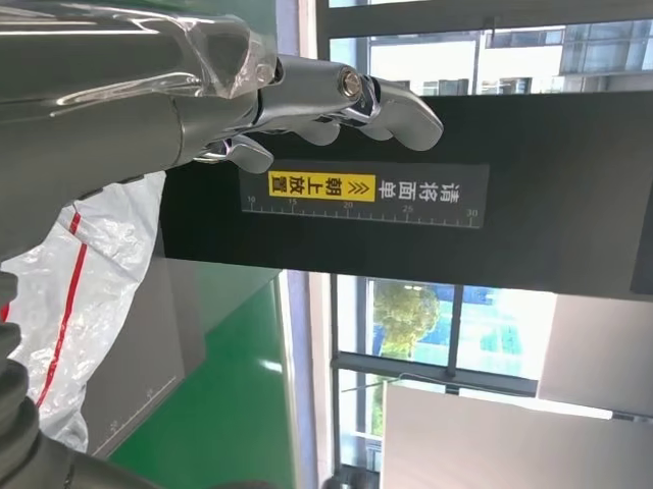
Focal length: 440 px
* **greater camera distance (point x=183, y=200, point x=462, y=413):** point x=462, y=413
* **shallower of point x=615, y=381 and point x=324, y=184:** point x=324, y=184
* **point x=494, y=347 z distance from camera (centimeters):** 273.3
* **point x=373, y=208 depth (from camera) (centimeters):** 35.5
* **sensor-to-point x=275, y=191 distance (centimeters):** 37.6
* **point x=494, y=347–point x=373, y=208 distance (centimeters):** 267.1
